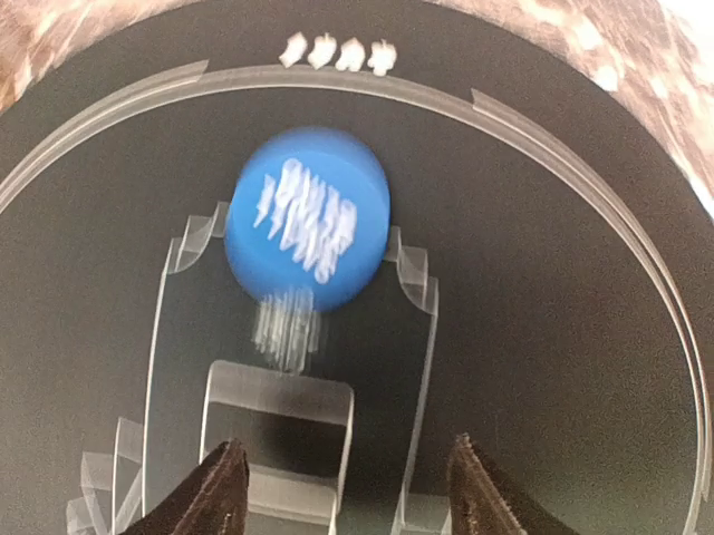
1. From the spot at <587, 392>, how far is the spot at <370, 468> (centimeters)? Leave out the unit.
7.8
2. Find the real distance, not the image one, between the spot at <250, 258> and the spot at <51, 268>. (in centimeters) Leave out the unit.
8.3
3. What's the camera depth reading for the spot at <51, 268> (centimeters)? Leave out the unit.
11.6
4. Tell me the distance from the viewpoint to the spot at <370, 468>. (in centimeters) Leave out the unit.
10.8
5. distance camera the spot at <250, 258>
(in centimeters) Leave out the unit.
11.4
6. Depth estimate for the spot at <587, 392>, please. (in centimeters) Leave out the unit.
11.0
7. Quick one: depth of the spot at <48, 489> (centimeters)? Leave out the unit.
10.5
